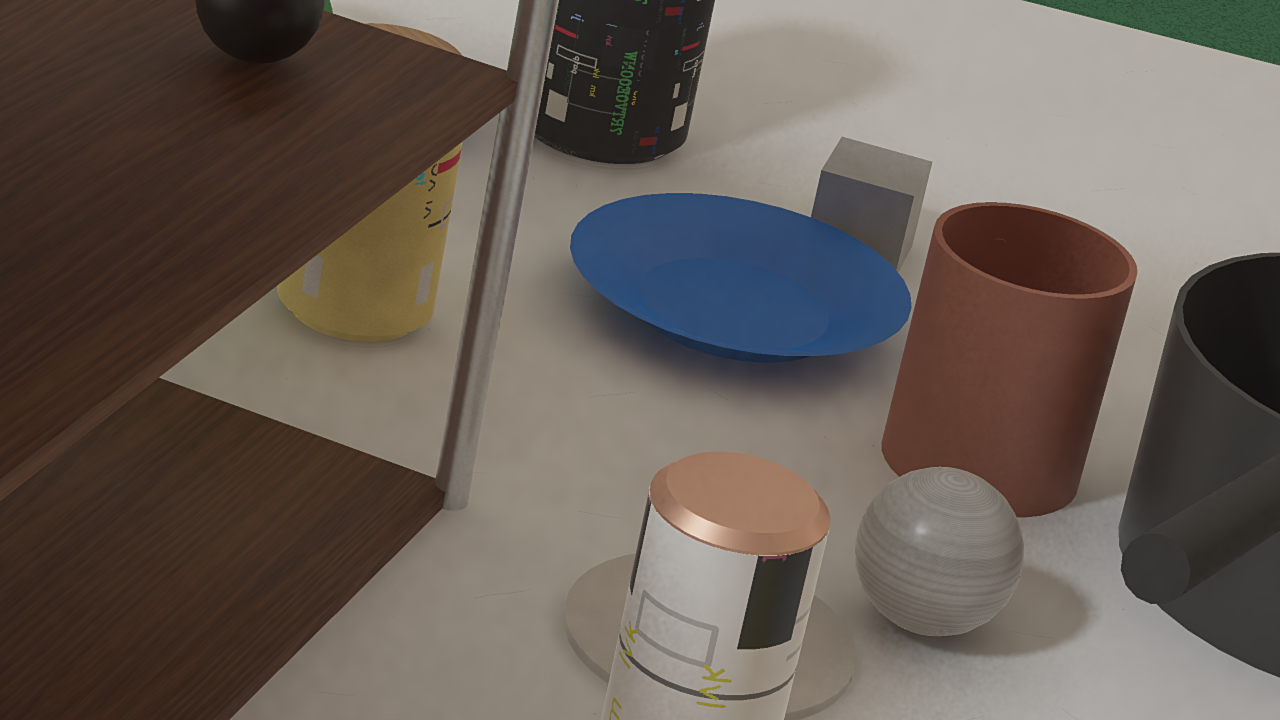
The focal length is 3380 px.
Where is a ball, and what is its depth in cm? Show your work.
Location: (939, 551)
Opposite edges: (855, 552), (1023, 552)
Size in the image = 1023 - 855 = 168 px
Actual size: about 5.7 cm
Distance from the camera = focal length * actual size / size in the image = 3380 * 5.7 / 168 = 114.7 cm
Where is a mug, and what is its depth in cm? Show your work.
Location: (1010, 351)
Opposite edges: (909, 329), (1106, 384)
Size in the image = sqrt((1106 - 909)^2 + (384 - 329)^2) = 205 px
Actual size: about 7.6 cm
Distance from the camera = focal length * actual size / size in the image = 3380 * 7.6 / 205 = 125.3 cm
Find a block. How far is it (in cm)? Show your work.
Location: (873, 196)
Opposite edges: (817, 189), (918, 217)
Size in the image = sqrt((918 - 817)^2 + (217 - 189)^2) = 105 px
Actual size: about 4.4 cm
Distance from the camera = focal length * actual size / size in the image = 3380 * 4.4 / 105 = 141.6 cm
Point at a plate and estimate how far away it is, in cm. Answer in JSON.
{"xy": [740, 276], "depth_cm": 139.9}
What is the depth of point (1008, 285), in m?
1.225
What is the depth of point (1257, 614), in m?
1.194
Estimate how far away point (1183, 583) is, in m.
1.011
